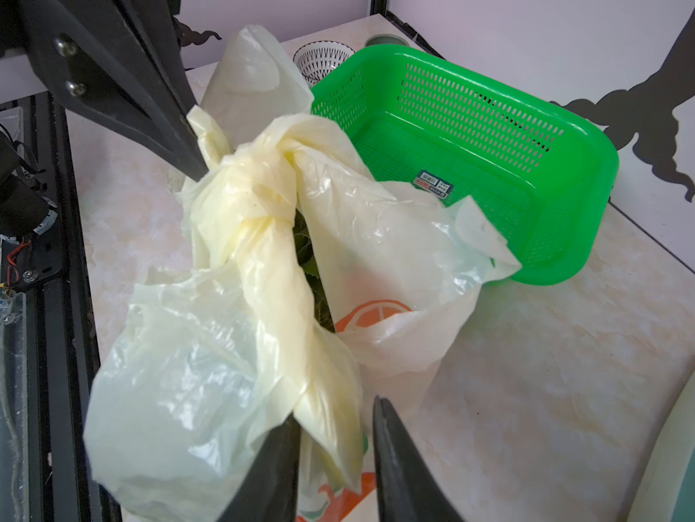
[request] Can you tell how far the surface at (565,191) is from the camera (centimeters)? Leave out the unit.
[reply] 40.6
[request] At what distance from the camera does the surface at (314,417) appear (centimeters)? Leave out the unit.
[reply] 8.0
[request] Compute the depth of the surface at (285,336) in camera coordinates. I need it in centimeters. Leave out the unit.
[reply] 8.6
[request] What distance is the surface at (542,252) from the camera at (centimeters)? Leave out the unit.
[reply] 35.4
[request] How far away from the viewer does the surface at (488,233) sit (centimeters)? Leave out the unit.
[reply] 12.5
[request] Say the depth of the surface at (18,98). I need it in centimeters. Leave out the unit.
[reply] 51.7
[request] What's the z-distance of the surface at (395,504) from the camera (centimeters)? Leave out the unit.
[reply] 6.3
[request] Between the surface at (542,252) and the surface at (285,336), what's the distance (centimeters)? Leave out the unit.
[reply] 36.6
